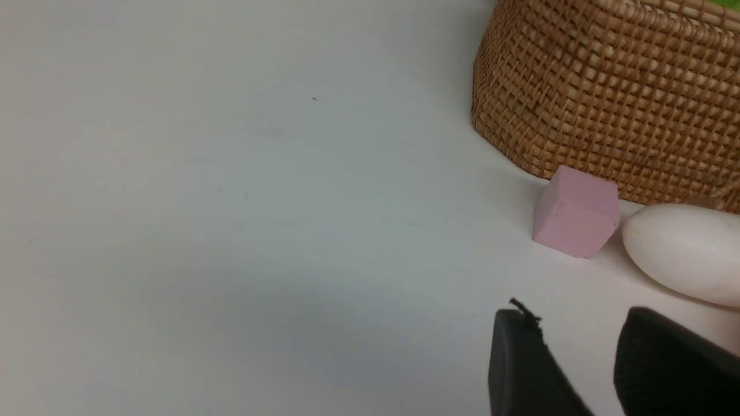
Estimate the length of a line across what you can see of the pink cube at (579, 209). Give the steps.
True span ≈ 4.8 cm
Opposite edges: (563, 252), (592, 175)
Span in the image = √((592 - 563)² + (252 - 175)²) = 82 px
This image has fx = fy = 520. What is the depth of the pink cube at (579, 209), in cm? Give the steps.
Distance = focal length × true span / span in the image = 520 × 4.8 / 82 = 30.4 cm
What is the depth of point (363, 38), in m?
0.444
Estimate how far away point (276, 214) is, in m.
0.287
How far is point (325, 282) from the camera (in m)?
0.263
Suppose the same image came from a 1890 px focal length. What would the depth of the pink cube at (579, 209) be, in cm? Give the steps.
Distance = focal length × true span / span in the image = 1890 × 4.8 / 82 = 110.6 cm
